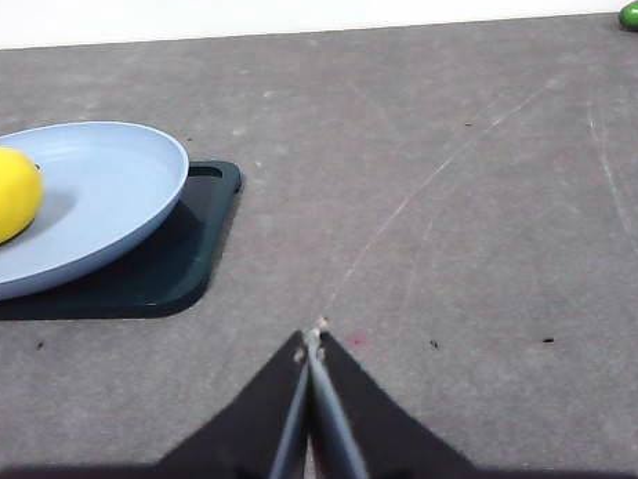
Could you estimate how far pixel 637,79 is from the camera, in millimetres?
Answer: Roughly 555 mm from the viewpoint.
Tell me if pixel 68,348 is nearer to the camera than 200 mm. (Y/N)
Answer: N
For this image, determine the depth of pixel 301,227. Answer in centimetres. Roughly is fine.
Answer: Approximately 39 cm.
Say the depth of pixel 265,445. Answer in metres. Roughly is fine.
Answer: Estimated at 0.08 m.
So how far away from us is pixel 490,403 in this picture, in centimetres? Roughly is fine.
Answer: About 27 cm from the camera.
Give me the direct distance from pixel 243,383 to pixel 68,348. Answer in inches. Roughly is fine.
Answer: Best guess: 4 in.
